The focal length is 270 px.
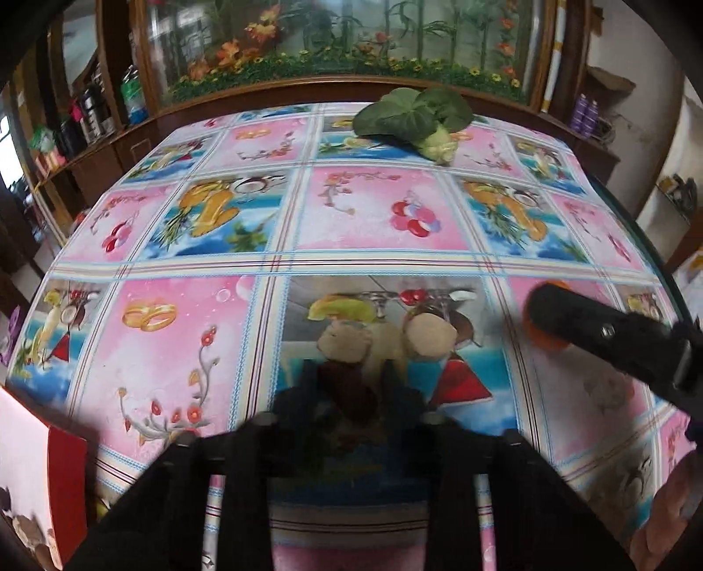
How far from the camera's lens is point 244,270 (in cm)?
16.9

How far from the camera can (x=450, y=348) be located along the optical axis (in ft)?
0.447

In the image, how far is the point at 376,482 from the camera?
0.321 feet

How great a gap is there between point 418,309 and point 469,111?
27.3 cm

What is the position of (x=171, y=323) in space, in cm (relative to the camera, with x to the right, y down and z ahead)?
(-11.1, 1.7, 14.4)

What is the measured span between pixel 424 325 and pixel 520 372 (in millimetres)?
64

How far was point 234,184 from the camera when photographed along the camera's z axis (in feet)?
0.785

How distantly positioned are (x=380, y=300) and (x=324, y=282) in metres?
0.035

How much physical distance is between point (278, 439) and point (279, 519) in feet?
0.181

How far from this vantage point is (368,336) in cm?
12.9

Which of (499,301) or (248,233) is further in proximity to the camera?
(248,233)

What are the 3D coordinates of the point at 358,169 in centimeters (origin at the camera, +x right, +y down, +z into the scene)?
(1.0, -12.9, 25.2)

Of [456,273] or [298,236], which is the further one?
[298,236]

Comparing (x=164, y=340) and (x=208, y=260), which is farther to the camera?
(x=208, y=260)

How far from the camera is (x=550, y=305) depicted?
0.082m

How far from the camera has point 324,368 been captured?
0.422ft

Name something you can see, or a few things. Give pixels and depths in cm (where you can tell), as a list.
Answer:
- red tray (65, 474)
- dark red fruit (346, 388): 12.4 cm

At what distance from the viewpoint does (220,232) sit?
19.4 cm
